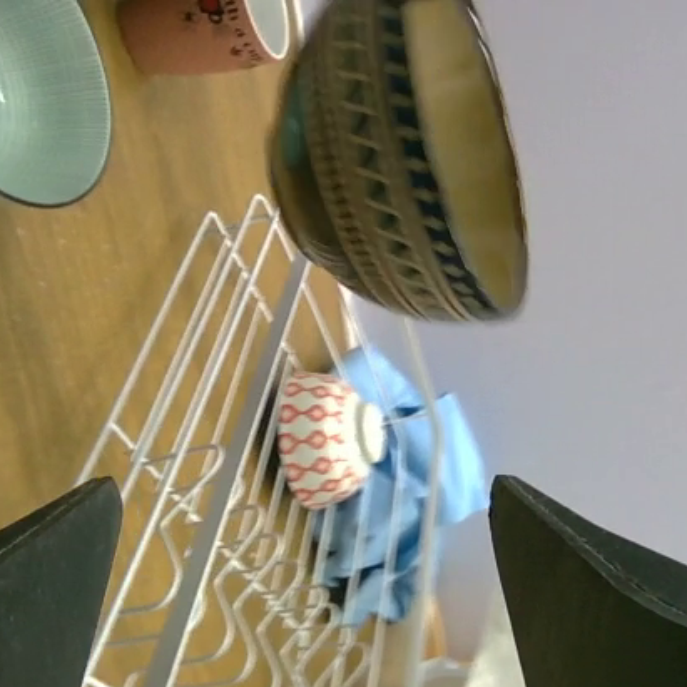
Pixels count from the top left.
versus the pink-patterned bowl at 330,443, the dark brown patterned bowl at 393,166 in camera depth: closer
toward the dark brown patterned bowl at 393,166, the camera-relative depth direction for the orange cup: closer
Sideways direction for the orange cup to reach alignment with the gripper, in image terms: right.
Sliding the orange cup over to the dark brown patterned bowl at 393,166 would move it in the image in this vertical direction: down.
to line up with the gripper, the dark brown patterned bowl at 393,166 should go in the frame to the left.
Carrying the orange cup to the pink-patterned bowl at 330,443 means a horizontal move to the right in the frame.
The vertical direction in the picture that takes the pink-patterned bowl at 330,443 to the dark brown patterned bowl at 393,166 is up.
